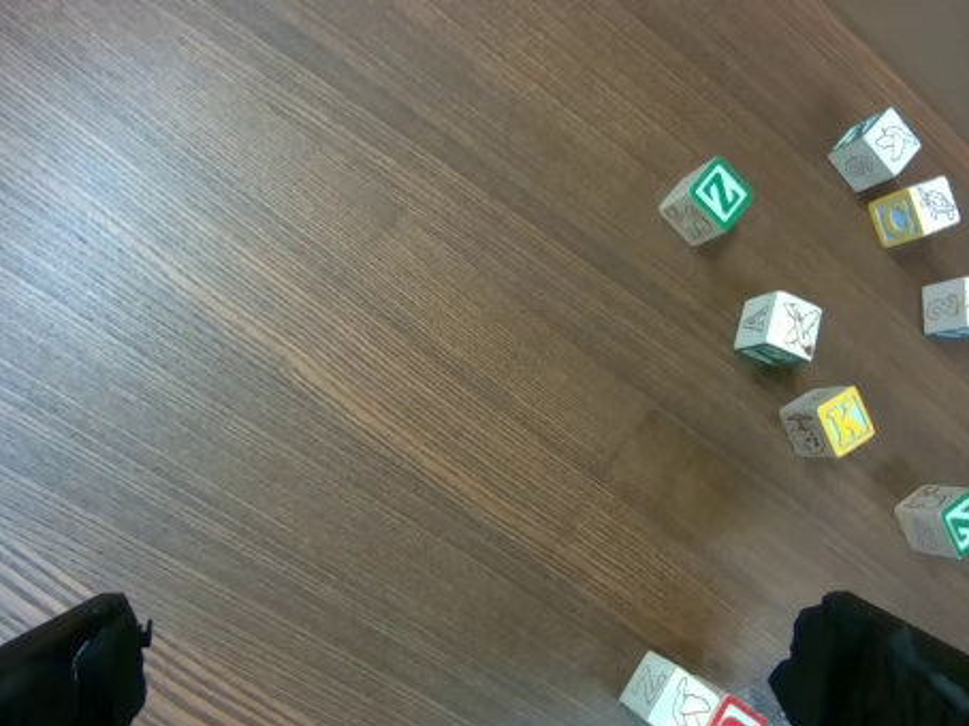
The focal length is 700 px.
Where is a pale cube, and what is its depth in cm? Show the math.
Position in the image: (780, 323)
Opposite edges: (741, 318), (817, 339)
Apparent size = √((817 − 741)² + (339 − 318)²) = 79 px
Physical size ≈ 4.0 cm
Distance = focal length × physical size ÷ apparent size = 700 × 4.0 ÷ 79 = 35.4 cm
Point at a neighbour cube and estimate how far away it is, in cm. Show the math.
Position in the image: (874, 150)
Opposite edges: (855, 127), (896, 176)
Apparent size = √((896 − 855)² + (176 − 127)²) = 64 px
Physical size ≈ 3.7 cm
Distance = focal length × physical size ÷ apparent size = 700 × 3.7 ÷ 64 = 40.5 cm
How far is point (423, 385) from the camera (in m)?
0.337
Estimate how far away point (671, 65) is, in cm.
39.3
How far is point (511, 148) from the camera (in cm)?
36.1
